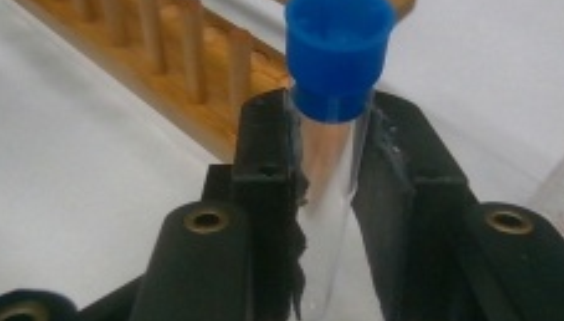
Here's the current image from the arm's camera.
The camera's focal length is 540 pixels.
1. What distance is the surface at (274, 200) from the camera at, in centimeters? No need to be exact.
8 centimeters
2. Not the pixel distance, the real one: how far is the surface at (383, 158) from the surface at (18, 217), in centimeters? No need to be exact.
20 centimeters
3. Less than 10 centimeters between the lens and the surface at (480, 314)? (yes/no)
Yes
